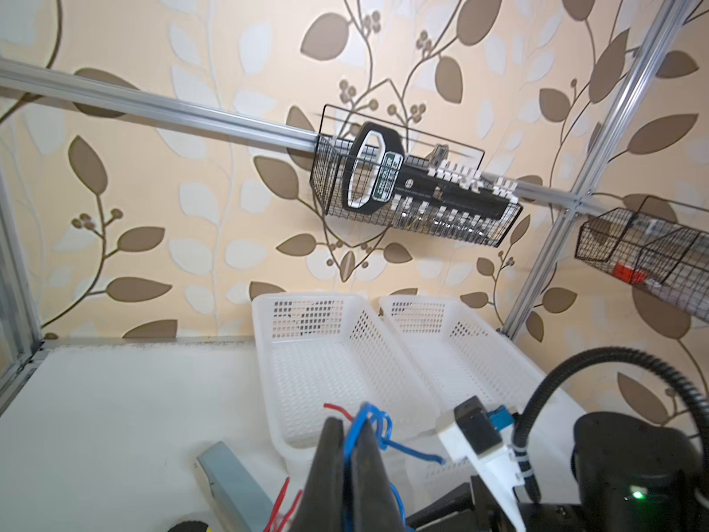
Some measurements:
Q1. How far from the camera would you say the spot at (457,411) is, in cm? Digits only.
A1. 27

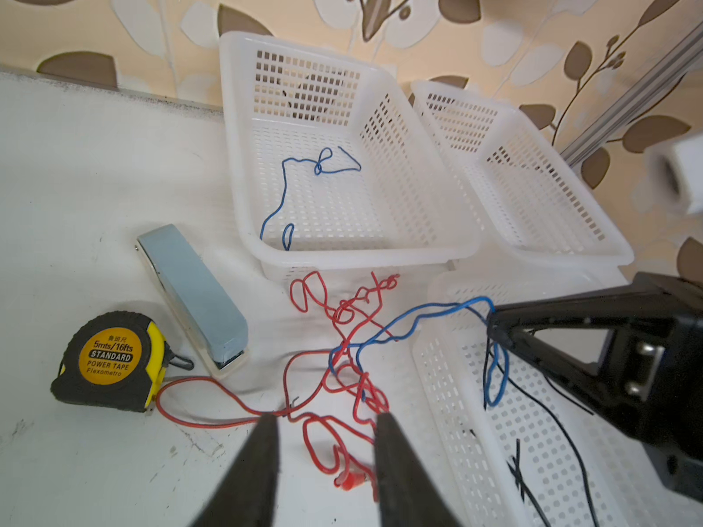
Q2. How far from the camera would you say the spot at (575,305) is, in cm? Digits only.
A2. 17

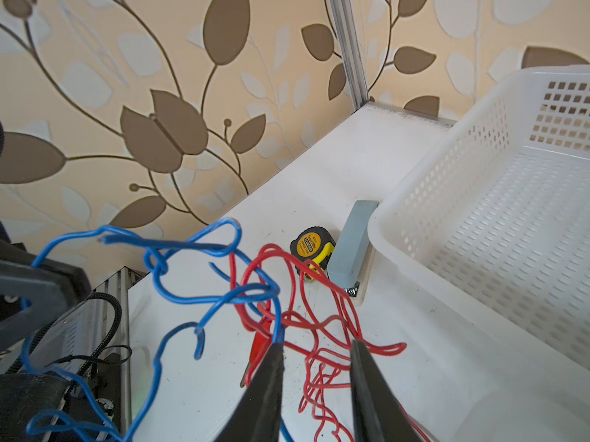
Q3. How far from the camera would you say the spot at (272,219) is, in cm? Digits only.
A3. 51

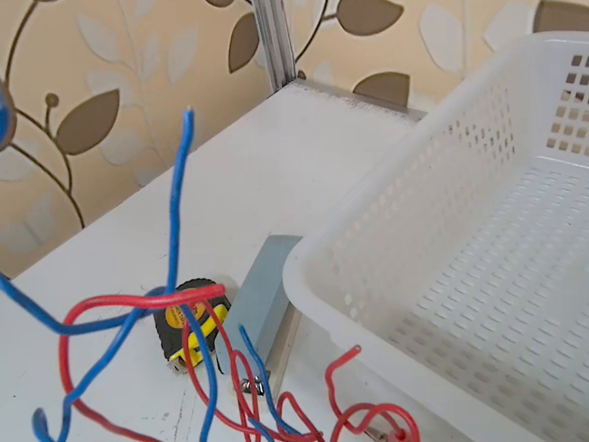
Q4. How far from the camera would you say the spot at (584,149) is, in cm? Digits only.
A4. 45

